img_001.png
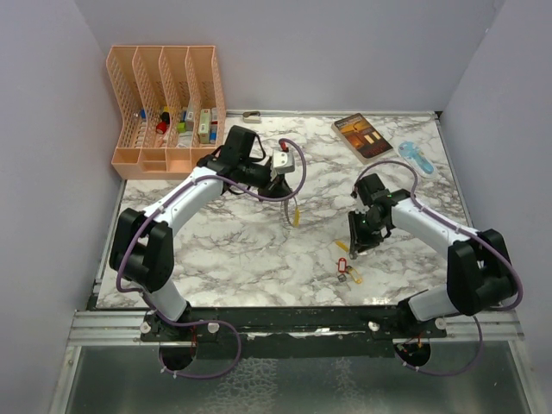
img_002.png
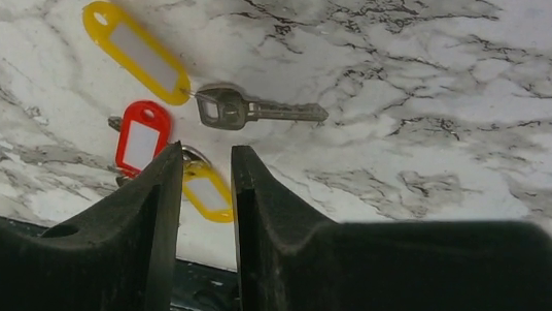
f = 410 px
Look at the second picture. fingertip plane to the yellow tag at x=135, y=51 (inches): 0.9
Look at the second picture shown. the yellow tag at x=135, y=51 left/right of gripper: left
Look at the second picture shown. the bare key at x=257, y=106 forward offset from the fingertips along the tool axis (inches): 0.9
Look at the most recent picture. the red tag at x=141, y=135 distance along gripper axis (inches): 1.0
